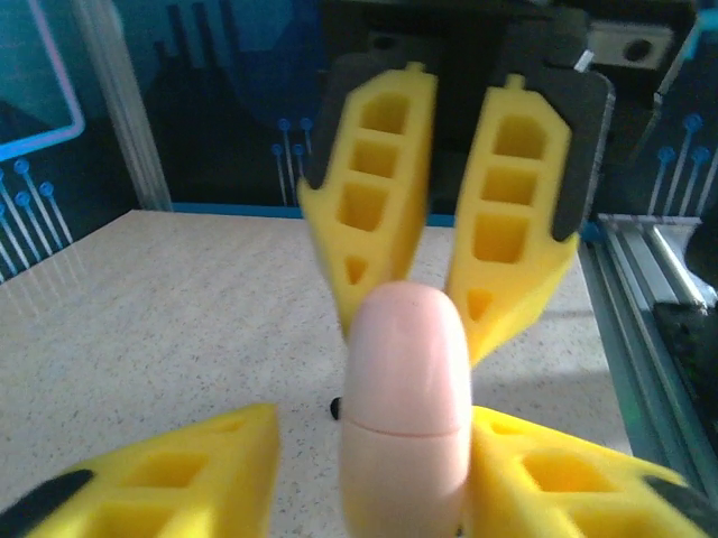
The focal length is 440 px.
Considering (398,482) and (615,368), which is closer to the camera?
(398,482)

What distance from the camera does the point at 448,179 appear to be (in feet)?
0.500

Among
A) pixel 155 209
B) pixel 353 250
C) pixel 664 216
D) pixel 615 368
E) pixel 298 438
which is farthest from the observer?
pixel 155 209

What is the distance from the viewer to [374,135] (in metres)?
0.101

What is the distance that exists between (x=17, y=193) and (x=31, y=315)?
0.640ft

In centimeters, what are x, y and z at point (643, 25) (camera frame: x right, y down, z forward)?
(7.0, -6.0, 10.7)

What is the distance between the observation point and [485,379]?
0.356m

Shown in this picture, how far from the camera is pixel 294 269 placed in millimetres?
537

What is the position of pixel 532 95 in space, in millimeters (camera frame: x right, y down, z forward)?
(38, -38, 95)

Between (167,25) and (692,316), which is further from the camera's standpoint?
(167,25)

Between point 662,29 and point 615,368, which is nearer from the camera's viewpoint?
point 662,29

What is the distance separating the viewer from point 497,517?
0.202ft

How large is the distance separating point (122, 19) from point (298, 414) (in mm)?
658

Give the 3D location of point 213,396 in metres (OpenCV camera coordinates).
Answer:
(-0.121, 0.107, 0.363)

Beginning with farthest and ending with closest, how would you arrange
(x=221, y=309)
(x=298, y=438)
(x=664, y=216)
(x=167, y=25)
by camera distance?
(x=167, y=25) > (x=664, y=216) > (x=221, y=309) > (x=298, y=438)

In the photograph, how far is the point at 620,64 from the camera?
0.375ft

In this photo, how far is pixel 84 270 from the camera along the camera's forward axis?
0.576 m

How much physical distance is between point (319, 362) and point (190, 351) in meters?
0.128

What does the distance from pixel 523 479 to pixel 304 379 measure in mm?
327

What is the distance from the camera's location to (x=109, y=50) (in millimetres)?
660

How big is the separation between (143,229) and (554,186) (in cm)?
70.3

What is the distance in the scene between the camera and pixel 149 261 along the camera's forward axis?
584mm

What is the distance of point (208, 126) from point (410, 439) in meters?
0.735
